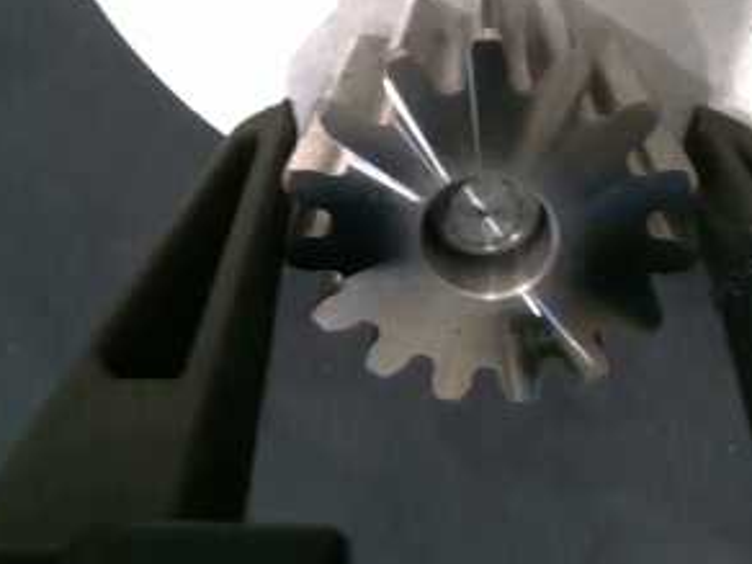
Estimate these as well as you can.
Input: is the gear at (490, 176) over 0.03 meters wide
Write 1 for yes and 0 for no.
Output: 1
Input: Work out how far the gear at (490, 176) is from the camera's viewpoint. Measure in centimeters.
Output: 10.1
